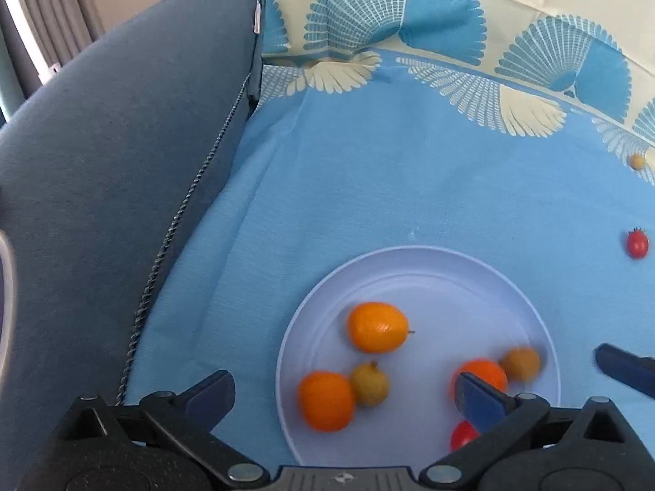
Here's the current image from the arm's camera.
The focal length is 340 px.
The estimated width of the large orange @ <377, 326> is 4 centimeters.
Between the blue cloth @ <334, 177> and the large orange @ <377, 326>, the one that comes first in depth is the large orange.
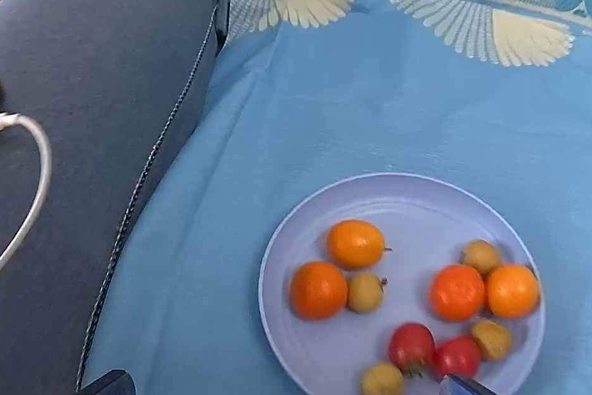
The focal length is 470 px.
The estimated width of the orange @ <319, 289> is 4 centimeters.
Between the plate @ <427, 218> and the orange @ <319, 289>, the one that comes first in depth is the orange.
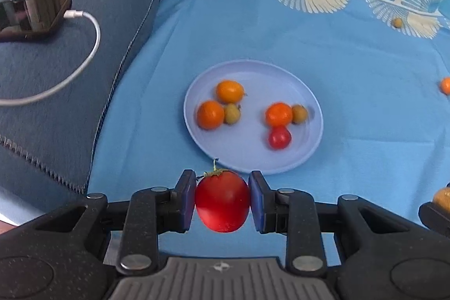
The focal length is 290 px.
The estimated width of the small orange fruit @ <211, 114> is 4 centimeters.
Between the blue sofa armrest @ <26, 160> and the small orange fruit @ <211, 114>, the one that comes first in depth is the blue sofa armrest.
